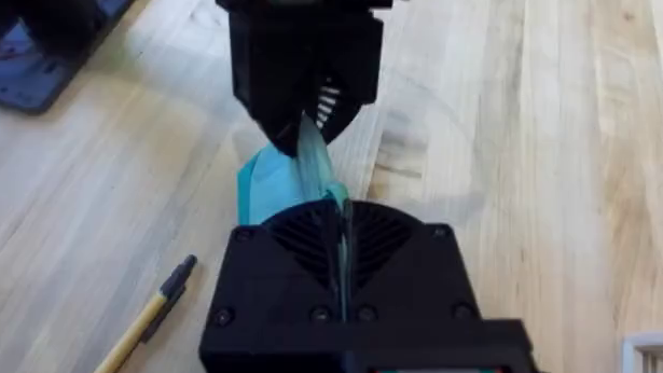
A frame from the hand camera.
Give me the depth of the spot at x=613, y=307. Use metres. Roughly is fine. 0.34
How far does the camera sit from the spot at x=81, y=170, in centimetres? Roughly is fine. 33
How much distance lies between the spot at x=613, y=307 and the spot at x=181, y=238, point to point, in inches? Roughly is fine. 15
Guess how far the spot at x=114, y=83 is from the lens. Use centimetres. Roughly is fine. 38
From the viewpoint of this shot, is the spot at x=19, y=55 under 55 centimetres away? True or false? true
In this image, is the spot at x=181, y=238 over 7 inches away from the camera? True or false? true
